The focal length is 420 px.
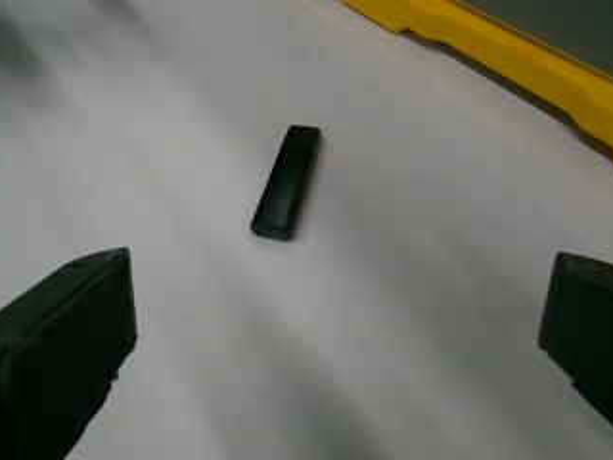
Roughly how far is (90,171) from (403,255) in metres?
0.160

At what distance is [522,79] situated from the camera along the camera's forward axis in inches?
7.99

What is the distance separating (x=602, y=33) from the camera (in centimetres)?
17.4

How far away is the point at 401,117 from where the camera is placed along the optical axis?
0.212m

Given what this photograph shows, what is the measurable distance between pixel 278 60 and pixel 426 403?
200 mm

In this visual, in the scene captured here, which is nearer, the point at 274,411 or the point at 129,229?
the point at 274,411

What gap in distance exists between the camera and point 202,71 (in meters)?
0.247

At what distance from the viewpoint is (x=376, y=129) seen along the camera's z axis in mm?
209

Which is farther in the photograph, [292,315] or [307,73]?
[307,73]

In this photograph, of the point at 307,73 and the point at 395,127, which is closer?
the point at 395,127

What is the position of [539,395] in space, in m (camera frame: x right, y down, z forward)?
(0.076, 0.054, 0.138)

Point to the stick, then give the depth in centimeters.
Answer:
(286, 183), 18.2 centimeters

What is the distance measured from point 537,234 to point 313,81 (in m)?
0.139

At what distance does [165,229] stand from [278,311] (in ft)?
0.218

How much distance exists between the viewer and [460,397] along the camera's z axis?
0.139 meters

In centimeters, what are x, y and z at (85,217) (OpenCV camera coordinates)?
(-10.5, -0.6, 19.3)

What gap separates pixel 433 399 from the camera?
139 mm

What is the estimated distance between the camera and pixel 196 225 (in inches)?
7.31
